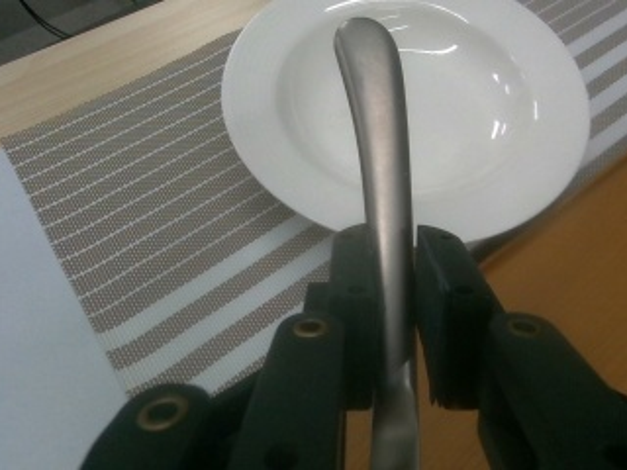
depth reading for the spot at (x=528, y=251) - 22.3 centimeters
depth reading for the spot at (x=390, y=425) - 8.3 centimeters
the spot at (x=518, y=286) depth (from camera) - 21.5 centimeters
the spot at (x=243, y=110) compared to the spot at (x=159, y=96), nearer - the spot at (x=243, y=110)
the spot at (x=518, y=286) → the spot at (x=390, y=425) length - 16.2 centimeters
